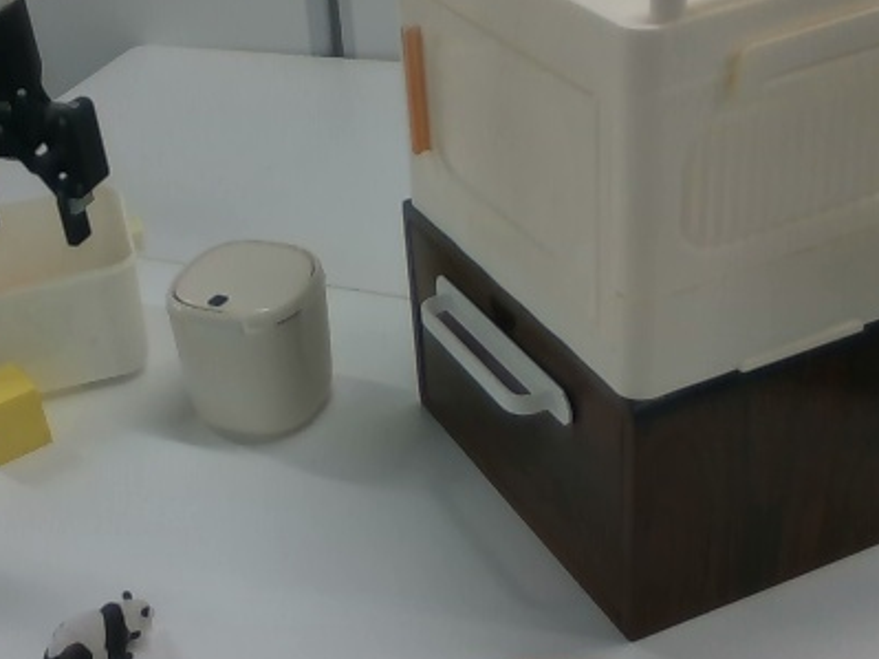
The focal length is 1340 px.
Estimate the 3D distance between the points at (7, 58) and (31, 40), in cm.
2.6
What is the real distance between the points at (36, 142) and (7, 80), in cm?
5.1
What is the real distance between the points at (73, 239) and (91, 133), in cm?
7.9
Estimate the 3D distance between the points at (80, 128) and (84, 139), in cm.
0.9
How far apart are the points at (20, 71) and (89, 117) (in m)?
0.052
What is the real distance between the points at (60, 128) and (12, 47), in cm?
5.9
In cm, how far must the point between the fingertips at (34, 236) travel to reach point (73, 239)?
4.5
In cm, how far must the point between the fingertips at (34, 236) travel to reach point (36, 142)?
8.4
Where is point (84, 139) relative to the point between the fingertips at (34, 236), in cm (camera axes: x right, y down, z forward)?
4.7, -5.7, -7.4
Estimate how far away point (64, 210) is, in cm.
91.2
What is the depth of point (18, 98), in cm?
87.6
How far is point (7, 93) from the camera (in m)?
0.873
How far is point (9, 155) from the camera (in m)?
0.905
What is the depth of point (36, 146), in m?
0.901
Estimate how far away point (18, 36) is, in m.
0.857
